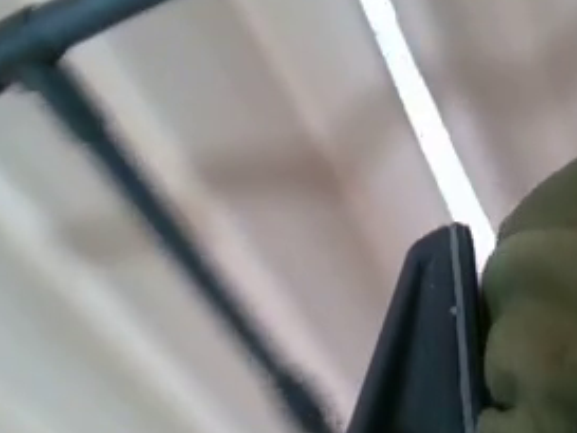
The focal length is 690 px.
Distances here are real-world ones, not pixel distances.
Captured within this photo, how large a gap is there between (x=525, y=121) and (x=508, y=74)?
0.056 metres

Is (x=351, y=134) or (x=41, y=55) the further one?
(x=351, y=134)

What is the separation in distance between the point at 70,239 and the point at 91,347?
6.62 inches

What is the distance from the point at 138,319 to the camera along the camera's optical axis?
0.878 metres

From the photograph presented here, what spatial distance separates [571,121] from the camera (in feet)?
2.249

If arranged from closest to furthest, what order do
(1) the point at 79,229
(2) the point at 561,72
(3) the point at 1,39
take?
(3) the point at 1,39 → (2) the point at 561,72 → (1) the point at 79,229

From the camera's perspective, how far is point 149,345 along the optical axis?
90.3cm

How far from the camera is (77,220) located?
0.804 m

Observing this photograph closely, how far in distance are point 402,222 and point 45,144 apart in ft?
1.216

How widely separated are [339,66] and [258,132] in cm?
10.3

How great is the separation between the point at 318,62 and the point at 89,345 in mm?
475

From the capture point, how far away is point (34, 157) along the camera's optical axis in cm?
76.5

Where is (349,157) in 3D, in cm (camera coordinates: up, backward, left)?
(6.2, -72.8, -6.5)

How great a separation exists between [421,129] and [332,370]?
1.148ft

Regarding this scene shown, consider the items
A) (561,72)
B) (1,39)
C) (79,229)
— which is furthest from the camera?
(79,229)

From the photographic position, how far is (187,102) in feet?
2.270

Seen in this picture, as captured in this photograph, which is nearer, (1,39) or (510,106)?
(1,39)

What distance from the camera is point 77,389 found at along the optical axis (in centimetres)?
95.4

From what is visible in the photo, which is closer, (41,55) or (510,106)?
(41,55)

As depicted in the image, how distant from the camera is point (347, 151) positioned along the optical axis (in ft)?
2.376

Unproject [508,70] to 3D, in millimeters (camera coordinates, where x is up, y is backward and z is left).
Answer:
(145, -661, -215)

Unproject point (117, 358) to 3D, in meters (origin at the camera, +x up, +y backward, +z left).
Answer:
(-0.182, -0.921, 0.214)

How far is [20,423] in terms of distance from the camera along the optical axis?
99.5 cm
